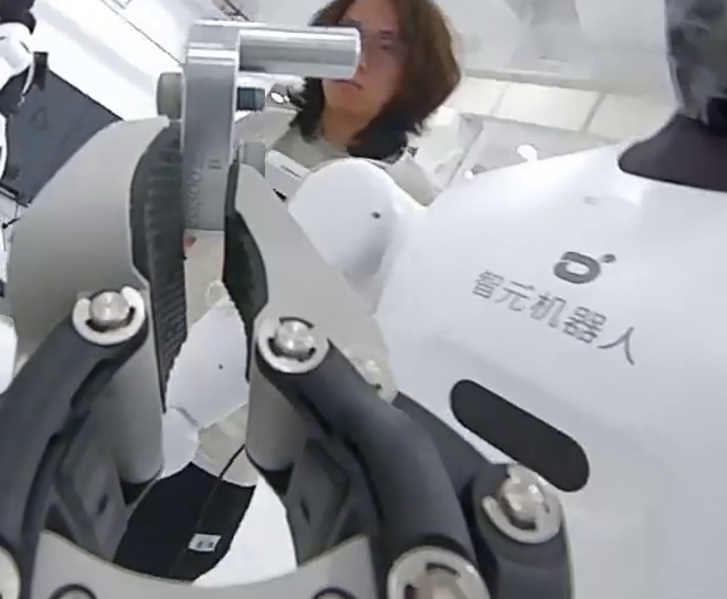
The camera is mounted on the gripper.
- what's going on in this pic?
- A two-finger gripper holds a silver metal part in front of a white robot body with Chinese lettering, with a long-haired person in the background.
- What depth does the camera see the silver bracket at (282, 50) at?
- Estimated at 12.9 centimetres.
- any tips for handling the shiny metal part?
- Keep a firm, square grip on its flat sides so the smooth metal doesn't slip or twist.
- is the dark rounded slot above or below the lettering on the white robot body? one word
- Below
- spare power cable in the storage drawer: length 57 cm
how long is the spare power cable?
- 57 cm
